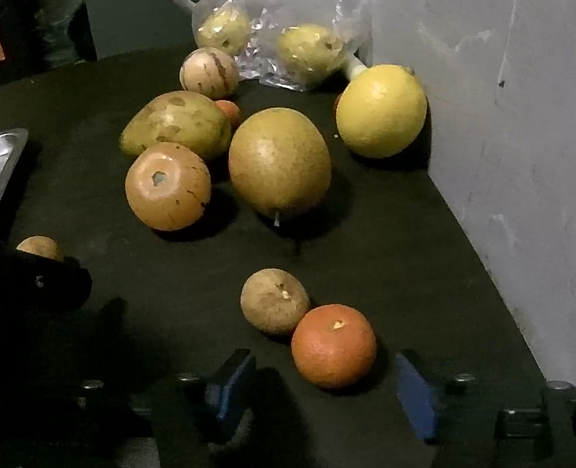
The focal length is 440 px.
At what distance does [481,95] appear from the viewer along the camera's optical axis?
0.648ft

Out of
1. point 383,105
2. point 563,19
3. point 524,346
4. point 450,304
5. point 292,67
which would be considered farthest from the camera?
point 292,67

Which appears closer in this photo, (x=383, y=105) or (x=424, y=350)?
(x=424, y=350)

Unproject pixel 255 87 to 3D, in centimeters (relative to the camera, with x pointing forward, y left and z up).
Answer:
(37.8, 3.1, 13.2)

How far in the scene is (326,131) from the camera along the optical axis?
31.7 cm

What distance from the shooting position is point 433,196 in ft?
0.84

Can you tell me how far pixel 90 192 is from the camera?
0.28 metres

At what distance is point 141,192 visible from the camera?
8.75 inches

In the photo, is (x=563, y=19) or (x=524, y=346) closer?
(x=563, y=19)

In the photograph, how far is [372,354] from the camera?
160 millimetres

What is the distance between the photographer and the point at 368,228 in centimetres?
23.8

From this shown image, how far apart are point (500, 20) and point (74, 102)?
387 mm

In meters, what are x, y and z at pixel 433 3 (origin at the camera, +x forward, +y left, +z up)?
(0.227, -0.084, 0.140)

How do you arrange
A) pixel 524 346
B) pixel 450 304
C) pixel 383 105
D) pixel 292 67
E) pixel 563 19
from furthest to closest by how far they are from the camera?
pixel 292 67 > pixel 383 105 > pixel 450 304 > pixel 524 346 > pixel 563 19

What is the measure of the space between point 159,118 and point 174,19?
98.0 centimetres

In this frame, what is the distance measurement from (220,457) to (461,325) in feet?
0.40

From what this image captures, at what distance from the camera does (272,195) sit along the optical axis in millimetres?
213

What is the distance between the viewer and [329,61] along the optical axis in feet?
1.13

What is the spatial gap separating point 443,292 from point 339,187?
96 mm

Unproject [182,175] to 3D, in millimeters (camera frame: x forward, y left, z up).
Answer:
(220, 54, 30)

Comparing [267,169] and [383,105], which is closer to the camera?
[267,169]

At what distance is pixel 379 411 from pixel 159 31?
1.16 m

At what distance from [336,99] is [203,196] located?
169 mm
